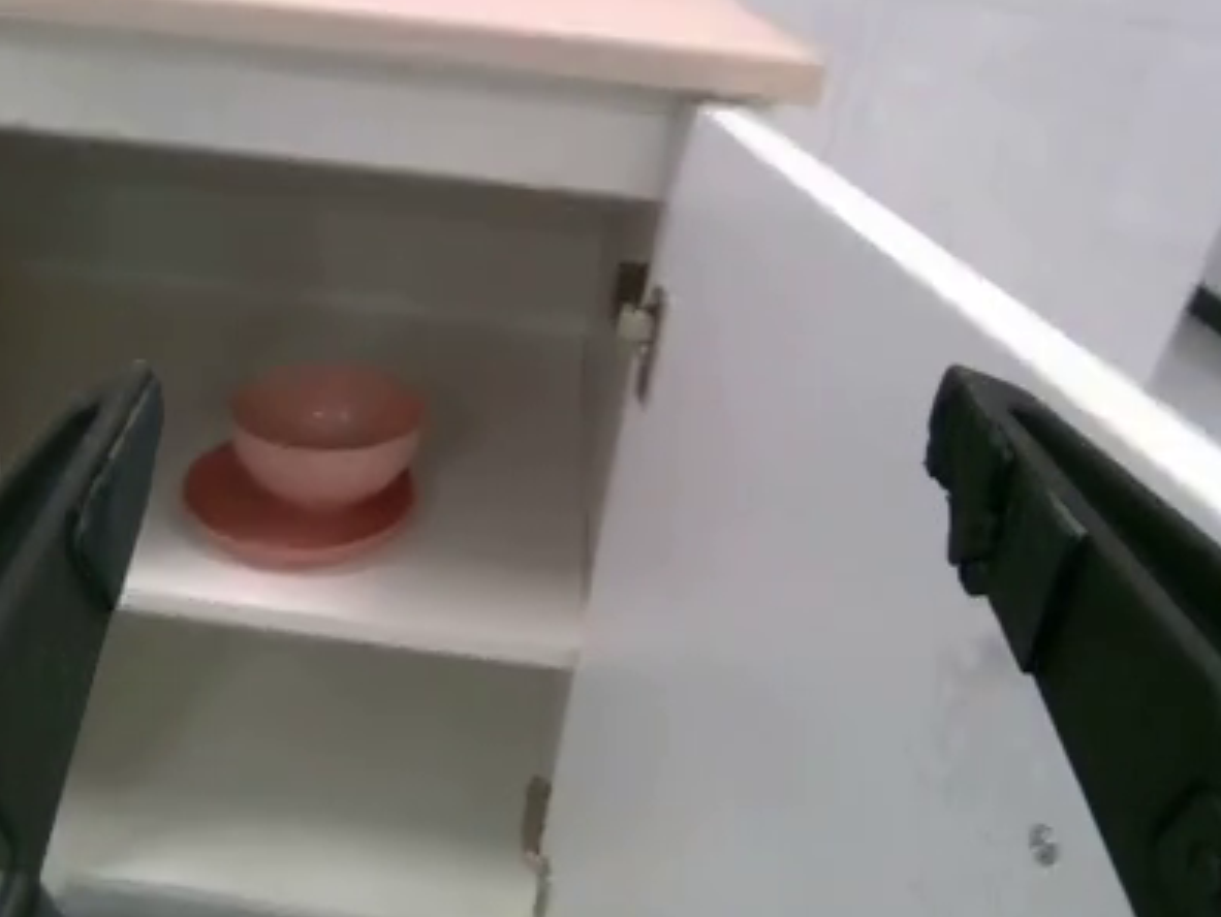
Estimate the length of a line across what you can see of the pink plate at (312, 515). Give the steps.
Real span ≈ 14.8 cm
Opposite edges: (185, 495), (399, 529)
Span in the image = √((399 - 185)² + (529 - 495)²) = 217 px
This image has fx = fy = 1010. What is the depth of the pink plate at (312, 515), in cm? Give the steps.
Distance from the camera = focal length · real span / span in the image = 1010 · 14.8 / 217 = 68.9 cm
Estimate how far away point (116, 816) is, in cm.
80.6
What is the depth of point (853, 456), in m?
0.280
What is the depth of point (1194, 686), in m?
0.075
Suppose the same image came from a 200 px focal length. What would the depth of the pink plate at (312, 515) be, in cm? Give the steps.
Distance from the camera = focal length · real span / span in the image = 200 · 14.8 / 217 = 13.6 cm
